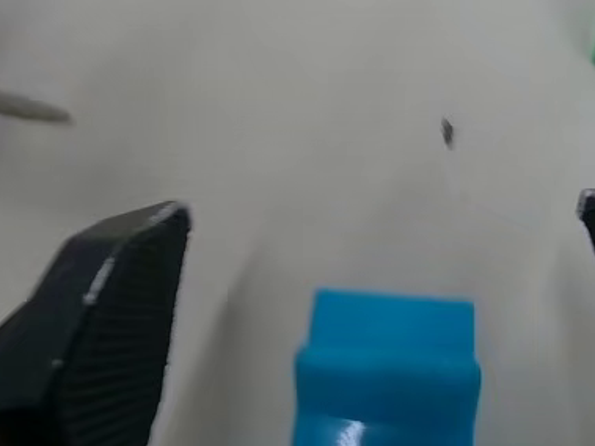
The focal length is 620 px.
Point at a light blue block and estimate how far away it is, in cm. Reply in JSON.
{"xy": [386, 394], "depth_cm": 10.1}
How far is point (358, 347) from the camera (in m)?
0.102
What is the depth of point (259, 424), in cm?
11.6
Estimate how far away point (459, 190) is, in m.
0.145
